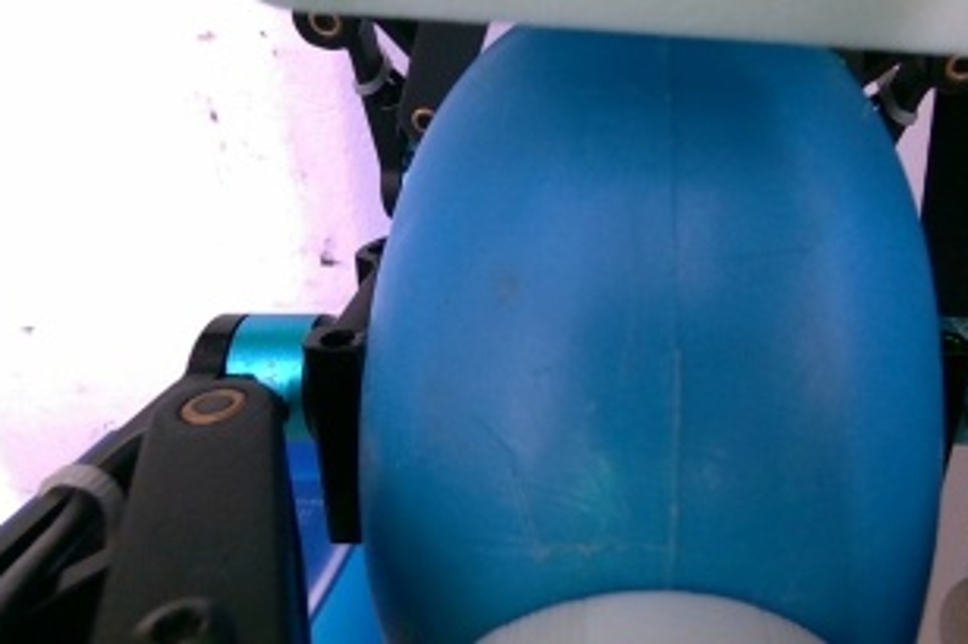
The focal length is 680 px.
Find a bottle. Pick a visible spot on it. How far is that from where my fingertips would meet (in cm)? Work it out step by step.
Where the fingertips would meet: pixel (605, 312), depth ~ 11.4 cm
Bottle: pixel (652, 347), depth ~ 6.5 cm
Forward = object depth - fingertip depth = 6.5 - 11.4 = -4.9 cm
Right of the fingertips ~ 0.0 cm
Down from the fingertips ~ 0.0 cm
Straight-line distance = sqrt(forward**2 + right**2 + down**2) = sqrt((-4.9)**2 + 0.0**2 + 0.0**2) = 4.9 cm
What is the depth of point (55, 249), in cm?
30.9
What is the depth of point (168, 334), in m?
0.322
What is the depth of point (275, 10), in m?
0.270
